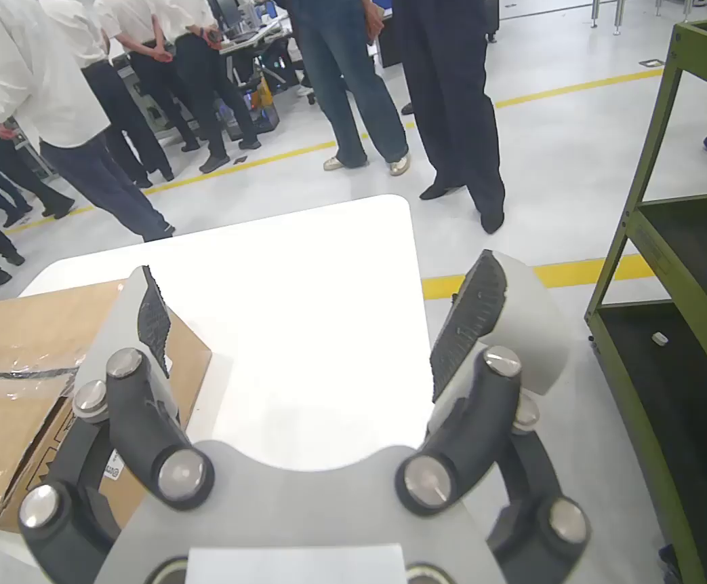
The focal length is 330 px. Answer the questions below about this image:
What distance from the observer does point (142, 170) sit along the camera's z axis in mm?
2242

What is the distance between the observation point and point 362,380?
0.365m

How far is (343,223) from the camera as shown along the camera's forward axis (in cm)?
52.1

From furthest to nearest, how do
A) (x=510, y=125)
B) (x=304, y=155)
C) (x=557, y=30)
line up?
1. (x=557, y=30)
2. (x=304, y=155)
3. (x=510, y=125)

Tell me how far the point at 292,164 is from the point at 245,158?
1.652ft

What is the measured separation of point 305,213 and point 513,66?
7.895 feet

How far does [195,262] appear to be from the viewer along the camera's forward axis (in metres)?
0.538

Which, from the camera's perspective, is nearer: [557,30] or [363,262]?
[363,262]

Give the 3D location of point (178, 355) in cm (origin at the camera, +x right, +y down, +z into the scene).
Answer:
(-20.6, 7.6, 36.6)

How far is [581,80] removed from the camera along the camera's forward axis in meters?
1.835

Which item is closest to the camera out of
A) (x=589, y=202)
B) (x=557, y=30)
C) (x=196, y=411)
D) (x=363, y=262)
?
(x=196, y=411)

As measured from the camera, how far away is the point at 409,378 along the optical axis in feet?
1.171

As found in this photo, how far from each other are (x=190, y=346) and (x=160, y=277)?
0.227 m

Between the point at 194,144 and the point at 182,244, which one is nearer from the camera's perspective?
the point at 182,244

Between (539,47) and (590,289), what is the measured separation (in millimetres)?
2162

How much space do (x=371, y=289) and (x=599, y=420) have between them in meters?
0.773

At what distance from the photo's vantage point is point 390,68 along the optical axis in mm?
2619

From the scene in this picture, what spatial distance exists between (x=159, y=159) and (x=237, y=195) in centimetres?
100.7

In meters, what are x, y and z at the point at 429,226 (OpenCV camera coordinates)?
(0.308, -0.273, 1.389)

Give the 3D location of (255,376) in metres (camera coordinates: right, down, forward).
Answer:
(-0.121, 0.102, 0.391)

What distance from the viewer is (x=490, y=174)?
3.830 feet

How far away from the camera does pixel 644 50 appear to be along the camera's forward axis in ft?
6.226

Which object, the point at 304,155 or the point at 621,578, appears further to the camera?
the point at 304,155
